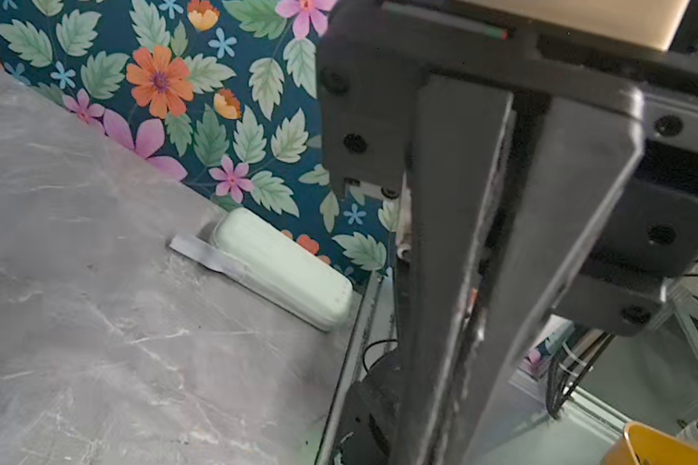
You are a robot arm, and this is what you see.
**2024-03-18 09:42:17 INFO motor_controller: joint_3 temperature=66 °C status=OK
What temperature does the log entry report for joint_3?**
The log entry reports a temperature of 66 °C for joint_3.

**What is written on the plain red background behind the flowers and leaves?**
The background is dark blue-teal, without visible writing.

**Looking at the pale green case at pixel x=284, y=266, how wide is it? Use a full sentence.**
Side to side, the width of the pale green case at pixel x=284, y=266 is about 7.1 centimetres.

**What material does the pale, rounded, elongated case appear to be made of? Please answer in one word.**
Plastic

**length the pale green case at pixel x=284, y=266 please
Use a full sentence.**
The physical length of the pale green case at pixel x=284, y=266 comes to roughly 18.2 centimetres.

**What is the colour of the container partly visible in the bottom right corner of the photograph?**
Yellow-orange

